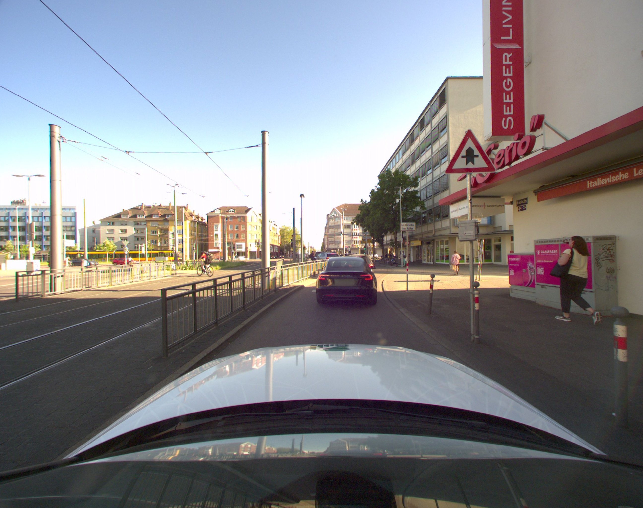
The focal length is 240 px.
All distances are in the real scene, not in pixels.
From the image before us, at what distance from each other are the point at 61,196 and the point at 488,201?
15892 mm

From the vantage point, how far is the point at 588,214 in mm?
5728

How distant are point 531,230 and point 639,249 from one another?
2.53 meters

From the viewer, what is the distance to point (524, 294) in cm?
718

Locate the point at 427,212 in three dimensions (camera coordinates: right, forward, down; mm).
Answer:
(13026, 31047, -5115)

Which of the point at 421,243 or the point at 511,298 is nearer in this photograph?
the point at 511,298

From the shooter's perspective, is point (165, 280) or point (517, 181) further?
point (165, 280)

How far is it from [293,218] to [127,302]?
19.5 metres

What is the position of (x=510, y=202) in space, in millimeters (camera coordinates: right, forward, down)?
(6292, 8220, -1678)

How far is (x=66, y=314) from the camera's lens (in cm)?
605

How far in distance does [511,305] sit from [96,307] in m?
11.2

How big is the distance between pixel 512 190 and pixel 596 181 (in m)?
2.35

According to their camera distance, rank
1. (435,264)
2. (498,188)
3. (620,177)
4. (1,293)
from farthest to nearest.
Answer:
1. (435,264)
2. (1,293)
3. (498,188)
4. (620,177)

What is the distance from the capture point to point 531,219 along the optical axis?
7261mm

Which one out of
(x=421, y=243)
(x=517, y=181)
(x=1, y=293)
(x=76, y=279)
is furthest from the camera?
(x=421, y=243)

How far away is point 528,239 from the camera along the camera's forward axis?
739 centimetres

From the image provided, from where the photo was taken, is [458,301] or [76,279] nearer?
[458,301]

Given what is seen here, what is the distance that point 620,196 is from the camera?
16.8 feet

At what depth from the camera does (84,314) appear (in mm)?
5961

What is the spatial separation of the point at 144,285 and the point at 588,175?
16.6 meters

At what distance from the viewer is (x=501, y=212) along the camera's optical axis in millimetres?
8102

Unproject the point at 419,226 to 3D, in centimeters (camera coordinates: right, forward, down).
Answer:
(1303, 3337, -361)

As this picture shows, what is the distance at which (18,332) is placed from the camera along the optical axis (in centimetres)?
460
